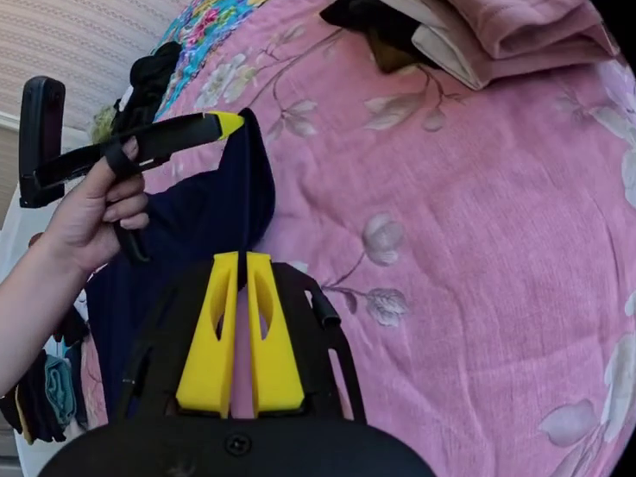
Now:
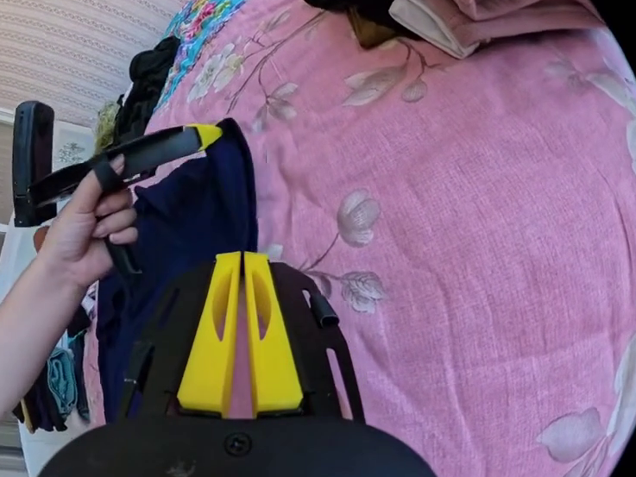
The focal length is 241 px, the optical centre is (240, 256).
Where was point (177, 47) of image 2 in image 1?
[178, 53]
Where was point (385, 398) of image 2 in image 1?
[407, 400]
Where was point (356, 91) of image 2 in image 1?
[377, 116]
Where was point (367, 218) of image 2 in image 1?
[391, 240]
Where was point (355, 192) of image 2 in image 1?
[378, 215]
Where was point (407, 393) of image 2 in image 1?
[428, 395]
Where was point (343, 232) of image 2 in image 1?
[369, 252]
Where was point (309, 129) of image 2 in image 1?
[330, 149]
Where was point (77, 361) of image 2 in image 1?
[75, 370]
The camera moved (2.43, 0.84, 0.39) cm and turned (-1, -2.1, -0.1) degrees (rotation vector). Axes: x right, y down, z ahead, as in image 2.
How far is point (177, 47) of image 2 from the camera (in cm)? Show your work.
In image 1: (178, 53)
Lens distortion: too large to triangulate
Estimated depth ≈ 53.2 cm
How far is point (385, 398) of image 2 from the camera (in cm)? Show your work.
In image 1: (407, 400)
Lens distortion: too large to triangulate
Estimated depth ≈ 9.0 cm
